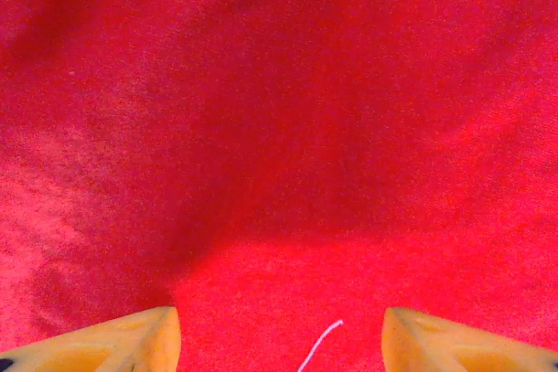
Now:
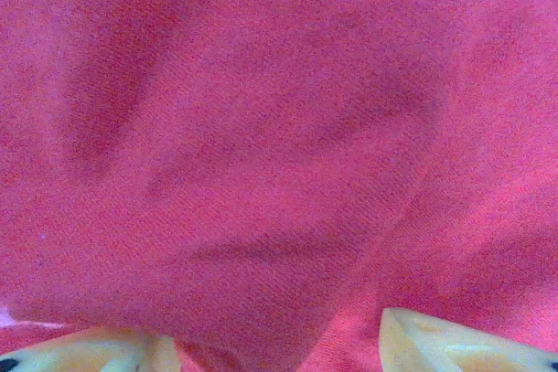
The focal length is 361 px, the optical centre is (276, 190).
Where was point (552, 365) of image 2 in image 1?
on the gripper
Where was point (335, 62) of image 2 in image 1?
out of view
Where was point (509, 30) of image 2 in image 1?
out of view
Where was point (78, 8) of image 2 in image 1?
out of view
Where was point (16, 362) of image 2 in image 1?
on the gripper
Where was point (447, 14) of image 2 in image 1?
out of view
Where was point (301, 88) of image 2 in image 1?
out of view
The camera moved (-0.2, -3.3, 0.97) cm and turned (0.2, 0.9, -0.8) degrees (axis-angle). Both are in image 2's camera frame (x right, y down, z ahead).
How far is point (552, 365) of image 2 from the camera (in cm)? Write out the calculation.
Match in image 1: it moves with the camera, so can't triangulate
Depth by eye ≈ 6.2 cm
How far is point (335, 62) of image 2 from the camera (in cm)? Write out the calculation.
Match in image 1: out of view, so can't triangulate
Depth by eye ≈ 7.8 cm
